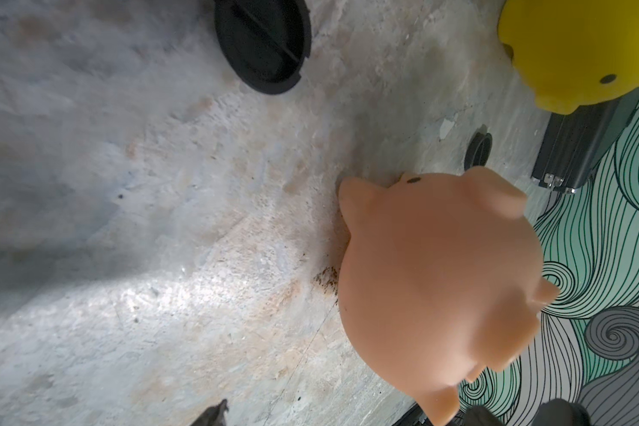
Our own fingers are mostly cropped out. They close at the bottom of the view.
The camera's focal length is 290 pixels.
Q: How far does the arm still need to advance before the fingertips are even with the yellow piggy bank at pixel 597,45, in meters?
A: 0.146 m
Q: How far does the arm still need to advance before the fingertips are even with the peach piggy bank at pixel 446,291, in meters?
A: 0.041 m
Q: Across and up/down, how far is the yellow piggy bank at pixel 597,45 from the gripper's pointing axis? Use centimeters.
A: 15.3 cm to the right and 11.4 cm up
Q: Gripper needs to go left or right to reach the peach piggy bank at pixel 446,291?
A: right
